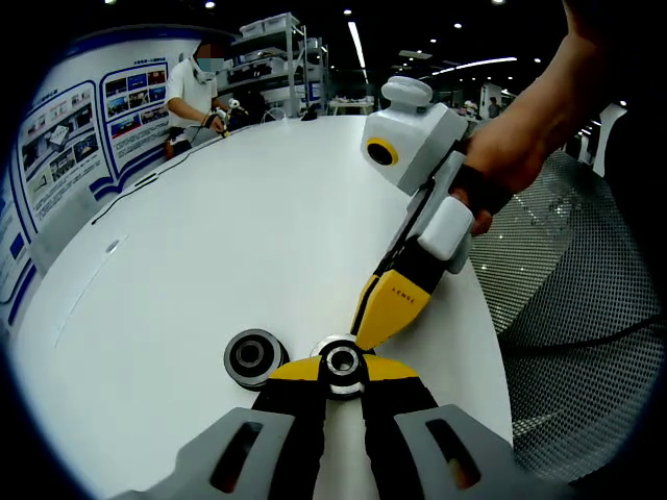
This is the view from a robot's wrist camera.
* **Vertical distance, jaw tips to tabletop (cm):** 2.6
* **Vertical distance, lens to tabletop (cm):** 14.6
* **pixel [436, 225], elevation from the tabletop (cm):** 8.7
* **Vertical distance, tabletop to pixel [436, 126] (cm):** 13.1
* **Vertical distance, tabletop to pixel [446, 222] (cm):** 8.9
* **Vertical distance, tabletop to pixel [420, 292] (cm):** 5.8
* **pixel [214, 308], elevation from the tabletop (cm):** 0.0
